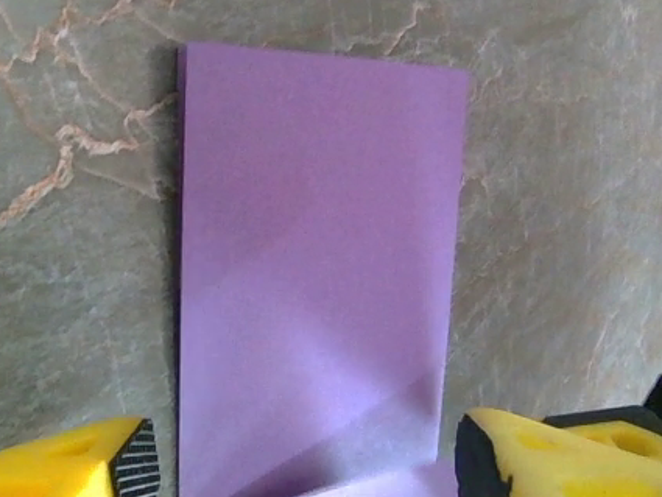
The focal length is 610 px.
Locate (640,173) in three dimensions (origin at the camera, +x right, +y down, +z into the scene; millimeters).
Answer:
(192, -47, 389)

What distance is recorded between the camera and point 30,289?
9.2 centimetres

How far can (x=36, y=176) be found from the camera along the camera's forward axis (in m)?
0.09

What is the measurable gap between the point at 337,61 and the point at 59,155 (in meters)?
0.07

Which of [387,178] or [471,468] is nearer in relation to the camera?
[471,468]

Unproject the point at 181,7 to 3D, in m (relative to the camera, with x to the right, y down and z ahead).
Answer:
(-0.026, -0.043, 0.105)

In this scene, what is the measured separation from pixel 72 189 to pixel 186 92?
0.03m

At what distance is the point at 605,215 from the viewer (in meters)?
0.34

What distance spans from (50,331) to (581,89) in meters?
0.26

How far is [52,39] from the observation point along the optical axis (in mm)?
88

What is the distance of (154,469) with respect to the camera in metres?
0.10

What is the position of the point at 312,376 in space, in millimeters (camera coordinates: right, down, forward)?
(-5, 30, 146)

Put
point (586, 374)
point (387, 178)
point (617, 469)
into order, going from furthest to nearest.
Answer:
1. point (586, 374)
2. point (387, 178)
3. point (617, 469)

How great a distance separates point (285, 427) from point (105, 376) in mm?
50

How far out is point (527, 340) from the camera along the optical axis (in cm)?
27.1

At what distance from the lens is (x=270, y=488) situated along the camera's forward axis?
0.14 meters

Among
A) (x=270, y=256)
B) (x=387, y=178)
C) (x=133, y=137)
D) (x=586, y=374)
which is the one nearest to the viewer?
(x=133, y=137)

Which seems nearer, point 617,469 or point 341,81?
point 617,469

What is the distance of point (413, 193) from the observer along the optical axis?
16.4cm

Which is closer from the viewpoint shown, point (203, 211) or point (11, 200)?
point (11, 200)

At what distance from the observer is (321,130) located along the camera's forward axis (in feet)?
0.43

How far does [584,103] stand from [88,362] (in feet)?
0.83

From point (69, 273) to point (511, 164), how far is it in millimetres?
175
